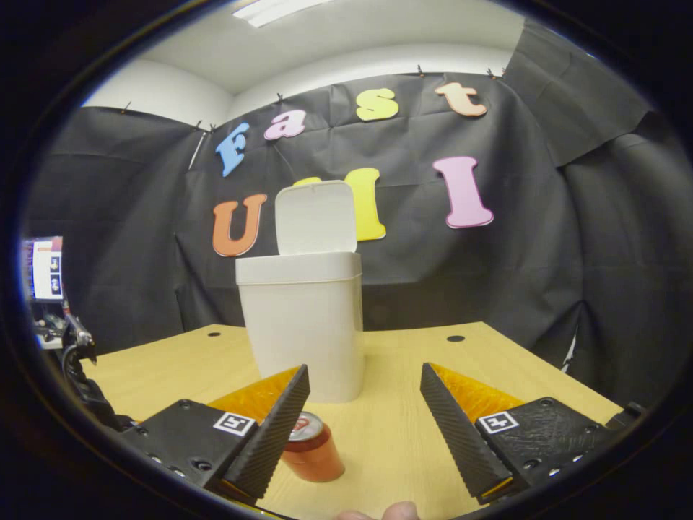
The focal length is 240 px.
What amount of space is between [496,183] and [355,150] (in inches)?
21.92

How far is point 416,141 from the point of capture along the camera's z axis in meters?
0.762

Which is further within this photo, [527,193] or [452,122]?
[452,122]

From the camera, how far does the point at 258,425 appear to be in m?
0.065

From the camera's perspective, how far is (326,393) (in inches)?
13.52

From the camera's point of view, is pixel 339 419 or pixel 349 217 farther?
pixel 349 217

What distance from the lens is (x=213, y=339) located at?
28.00 inches

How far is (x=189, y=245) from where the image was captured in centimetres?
100.1

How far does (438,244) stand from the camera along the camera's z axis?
27.93 inches

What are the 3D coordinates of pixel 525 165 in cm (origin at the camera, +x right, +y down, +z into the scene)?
(64.3, -41.3, 58.6)

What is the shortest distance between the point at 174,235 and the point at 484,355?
1.477m

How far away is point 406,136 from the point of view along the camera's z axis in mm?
778

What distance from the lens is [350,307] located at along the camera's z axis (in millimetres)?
356

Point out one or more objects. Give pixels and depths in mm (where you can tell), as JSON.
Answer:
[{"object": "can", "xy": [312, 451]}, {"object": "bin", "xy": [302, 325], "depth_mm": 340}]

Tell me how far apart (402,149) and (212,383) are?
103.6 centimetres

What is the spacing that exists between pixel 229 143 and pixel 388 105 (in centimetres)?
89.7

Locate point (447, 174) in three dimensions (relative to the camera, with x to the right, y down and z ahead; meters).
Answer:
(0.342, -0.343, 0.697)

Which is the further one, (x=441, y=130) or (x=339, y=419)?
(x=441, y=130)
